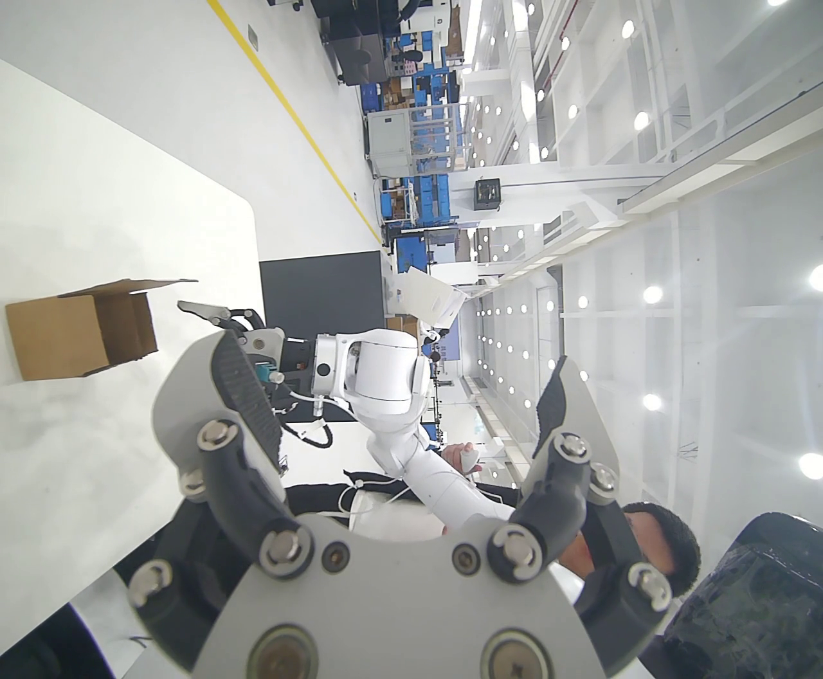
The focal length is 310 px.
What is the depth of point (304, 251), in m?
2.74
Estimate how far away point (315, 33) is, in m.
3.15
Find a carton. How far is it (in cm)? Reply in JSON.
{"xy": [78, 335], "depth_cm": 28.1}
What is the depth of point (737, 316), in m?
2.87
